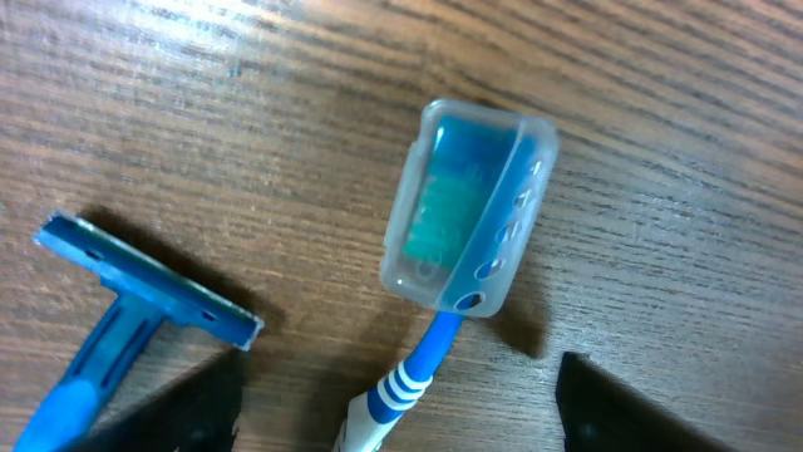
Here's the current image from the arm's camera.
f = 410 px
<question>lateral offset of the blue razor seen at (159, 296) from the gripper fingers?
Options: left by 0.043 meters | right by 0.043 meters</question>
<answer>left by 0.043 meters</answer>
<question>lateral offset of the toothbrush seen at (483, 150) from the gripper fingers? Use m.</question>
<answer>right by 0.014 meters</answer>
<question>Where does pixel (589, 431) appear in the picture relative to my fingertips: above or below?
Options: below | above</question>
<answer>below</answer>
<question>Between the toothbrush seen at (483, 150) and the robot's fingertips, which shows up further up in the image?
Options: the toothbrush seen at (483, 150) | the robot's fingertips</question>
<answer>the toothbrush seen at (483, 150)</answer>
